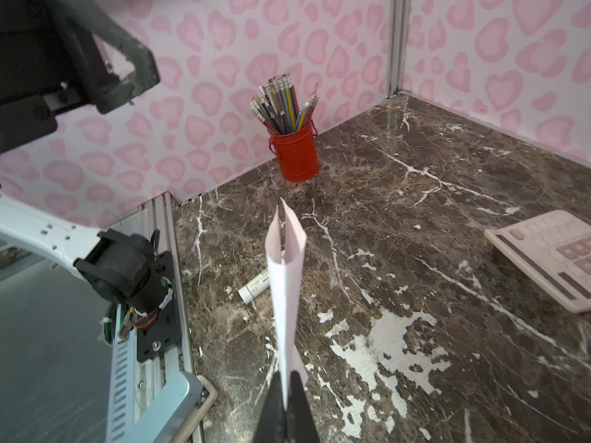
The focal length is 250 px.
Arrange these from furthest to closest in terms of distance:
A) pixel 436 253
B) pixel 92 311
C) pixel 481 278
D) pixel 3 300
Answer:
pixel 3 300, pixel 92 311, pixel 436 253, pixel 481 278

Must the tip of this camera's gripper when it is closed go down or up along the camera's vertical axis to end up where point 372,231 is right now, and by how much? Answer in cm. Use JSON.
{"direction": "up", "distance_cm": 3.4}

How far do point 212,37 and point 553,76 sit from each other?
2.121 ft

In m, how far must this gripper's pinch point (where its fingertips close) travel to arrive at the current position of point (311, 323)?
0.287

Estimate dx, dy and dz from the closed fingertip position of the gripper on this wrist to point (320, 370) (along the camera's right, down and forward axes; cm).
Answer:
(3.7, 13.1, 23.1)

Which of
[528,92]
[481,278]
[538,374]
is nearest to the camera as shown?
[538,374]

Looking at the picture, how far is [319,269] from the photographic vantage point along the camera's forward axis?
0.418m

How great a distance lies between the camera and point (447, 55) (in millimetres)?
605

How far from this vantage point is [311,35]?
609 mm

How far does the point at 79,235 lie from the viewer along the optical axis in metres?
0.335

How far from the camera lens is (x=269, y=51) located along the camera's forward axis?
0.588 m

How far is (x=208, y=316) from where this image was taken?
406 mm

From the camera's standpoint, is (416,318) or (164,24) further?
(164,24)

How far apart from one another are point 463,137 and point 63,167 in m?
0.876

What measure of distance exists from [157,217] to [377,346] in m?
0.548

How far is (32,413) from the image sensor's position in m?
0.362

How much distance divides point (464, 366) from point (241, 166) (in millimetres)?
633

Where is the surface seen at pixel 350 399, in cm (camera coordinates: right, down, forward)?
(6.5, 19.9, 29.9)

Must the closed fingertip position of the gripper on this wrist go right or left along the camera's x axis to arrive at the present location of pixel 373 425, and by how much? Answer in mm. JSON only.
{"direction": "right", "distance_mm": 91}

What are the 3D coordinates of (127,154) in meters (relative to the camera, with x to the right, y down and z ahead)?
(-0.401, -0.149, 0.575)

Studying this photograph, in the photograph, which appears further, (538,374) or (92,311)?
(92,311)

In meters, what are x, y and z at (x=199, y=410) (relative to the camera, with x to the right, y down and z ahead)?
(-0.124, 0.228, 0.313)

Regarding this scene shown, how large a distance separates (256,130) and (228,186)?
17.6cm

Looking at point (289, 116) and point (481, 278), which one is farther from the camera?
point (289, 116)

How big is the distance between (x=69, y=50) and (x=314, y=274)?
36.5 centimetres

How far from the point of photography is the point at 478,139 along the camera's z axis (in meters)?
0.535

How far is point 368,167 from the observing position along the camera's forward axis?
0.553m
